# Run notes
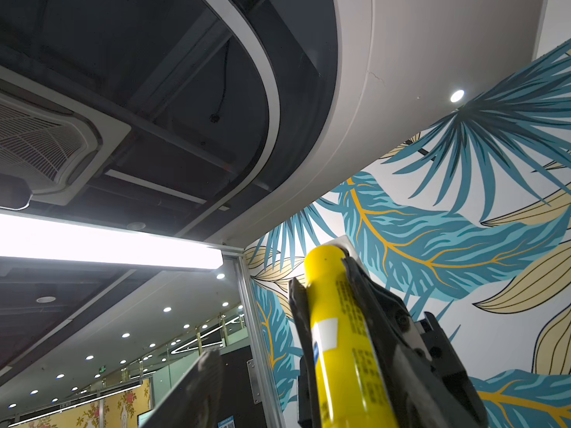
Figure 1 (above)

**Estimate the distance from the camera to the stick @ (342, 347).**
9.4 centimeters

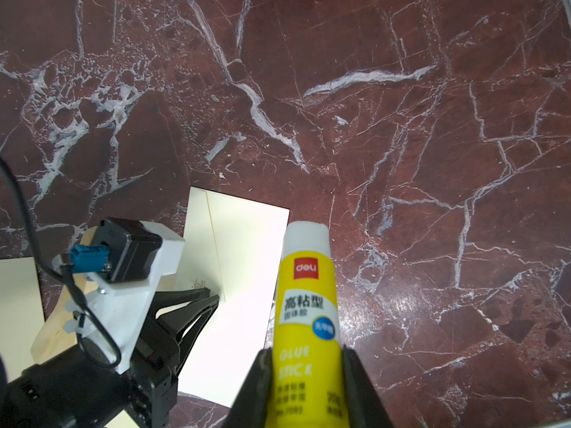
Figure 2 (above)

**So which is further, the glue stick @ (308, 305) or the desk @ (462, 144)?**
The desk

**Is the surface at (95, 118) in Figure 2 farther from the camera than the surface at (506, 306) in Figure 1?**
No

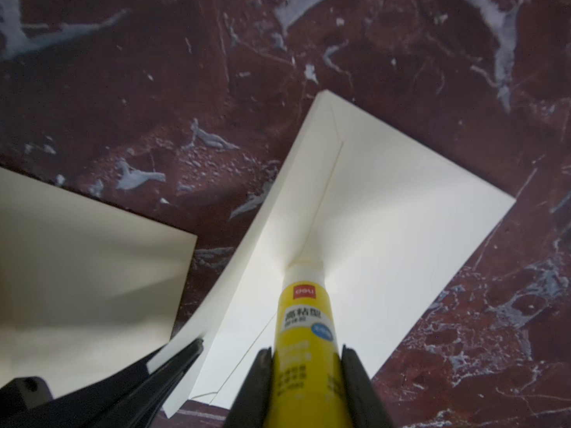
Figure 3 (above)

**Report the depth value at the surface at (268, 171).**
13.5 centimeters

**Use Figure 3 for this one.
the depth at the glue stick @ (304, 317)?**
10.0 centimeters

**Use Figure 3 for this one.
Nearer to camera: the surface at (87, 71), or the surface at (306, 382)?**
The surface at (306, 382)

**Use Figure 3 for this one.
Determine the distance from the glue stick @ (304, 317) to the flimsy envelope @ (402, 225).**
7.7 centimeters

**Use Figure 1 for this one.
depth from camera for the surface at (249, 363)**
85.2 centimeters

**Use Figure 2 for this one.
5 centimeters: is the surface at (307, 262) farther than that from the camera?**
Yes

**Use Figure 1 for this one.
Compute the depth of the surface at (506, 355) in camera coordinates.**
44.9 centimeters

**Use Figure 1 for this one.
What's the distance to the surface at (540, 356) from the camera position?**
42.3 centimeters

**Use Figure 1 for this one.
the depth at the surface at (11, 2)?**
143.7 centimeters

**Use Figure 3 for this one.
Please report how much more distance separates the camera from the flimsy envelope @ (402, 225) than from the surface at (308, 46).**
2.8 centimeters

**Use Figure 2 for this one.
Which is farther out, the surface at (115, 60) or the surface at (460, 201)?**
The surface at (115, 60)

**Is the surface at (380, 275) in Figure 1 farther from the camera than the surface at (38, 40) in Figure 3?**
Yes

